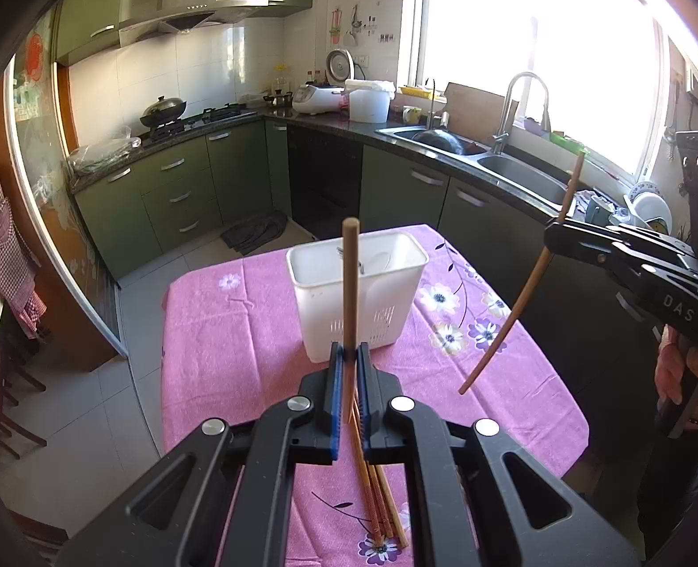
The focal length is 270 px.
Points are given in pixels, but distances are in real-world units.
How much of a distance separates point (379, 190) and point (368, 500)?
104.0 centimetres

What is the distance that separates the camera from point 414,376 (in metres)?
0.353

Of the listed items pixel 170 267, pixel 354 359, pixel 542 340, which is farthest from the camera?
pixel 170 267

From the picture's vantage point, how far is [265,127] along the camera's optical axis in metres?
1.484

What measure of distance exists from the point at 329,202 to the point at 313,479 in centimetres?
130.1

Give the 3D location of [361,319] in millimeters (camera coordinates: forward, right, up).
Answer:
(310, 14, -41)

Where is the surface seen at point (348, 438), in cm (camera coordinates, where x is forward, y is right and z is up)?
(28.9, 0.0, -18.5)

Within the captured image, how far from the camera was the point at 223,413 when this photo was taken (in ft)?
0.973

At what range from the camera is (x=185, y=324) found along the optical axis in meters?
0.391

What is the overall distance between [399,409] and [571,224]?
0.148m

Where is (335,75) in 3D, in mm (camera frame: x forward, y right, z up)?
(1292, -79, 1255)

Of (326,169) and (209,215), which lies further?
(209,215)

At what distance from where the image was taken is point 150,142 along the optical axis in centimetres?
113.7

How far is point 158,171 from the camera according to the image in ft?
3.863

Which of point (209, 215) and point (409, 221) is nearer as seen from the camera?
point (409, 221)

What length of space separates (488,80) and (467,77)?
12.7 centimetres

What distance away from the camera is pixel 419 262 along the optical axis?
11.67 inches

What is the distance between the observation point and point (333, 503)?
22.9cm

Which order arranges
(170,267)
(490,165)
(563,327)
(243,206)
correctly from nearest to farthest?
(563,327) < (490,165) < (170,267) < (243,206)

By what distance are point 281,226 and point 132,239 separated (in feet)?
3.412

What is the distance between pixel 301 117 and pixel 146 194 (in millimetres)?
998

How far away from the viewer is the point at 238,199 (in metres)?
1.696
